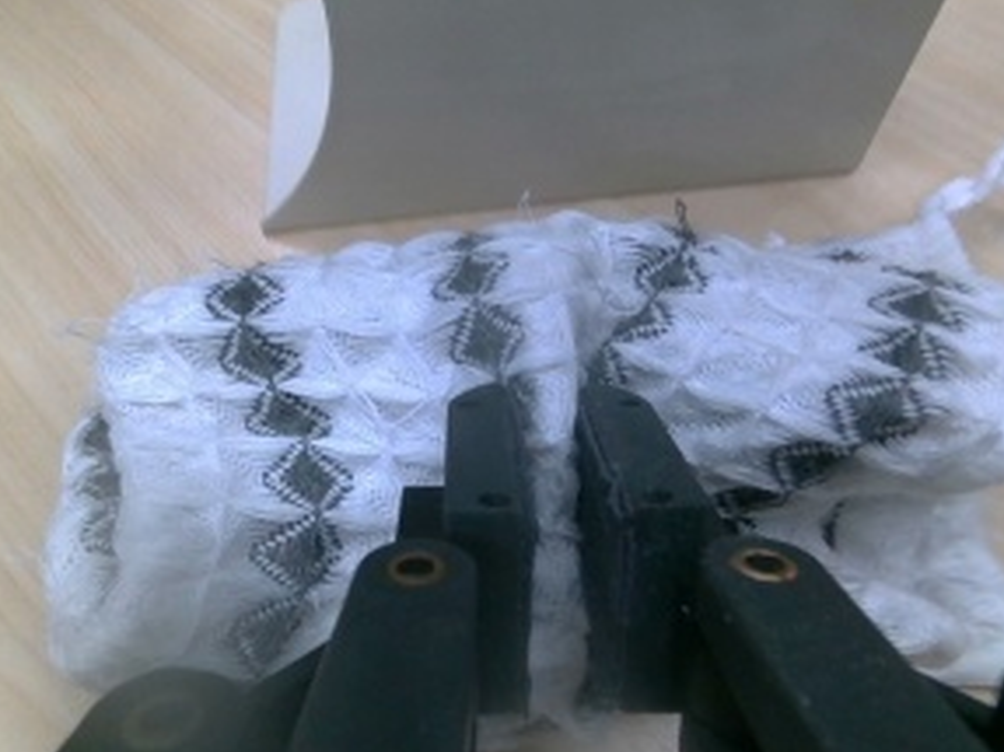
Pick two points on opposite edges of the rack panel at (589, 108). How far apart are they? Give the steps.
Actual size ≈ 14.3 cm
Edges: (274, 108), (886, 108)
Size in pixels = 886 − 274 = 612 px
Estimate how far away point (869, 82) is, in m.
0.153
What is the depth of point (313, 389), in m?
0.105
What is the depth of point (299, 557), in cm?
9.5
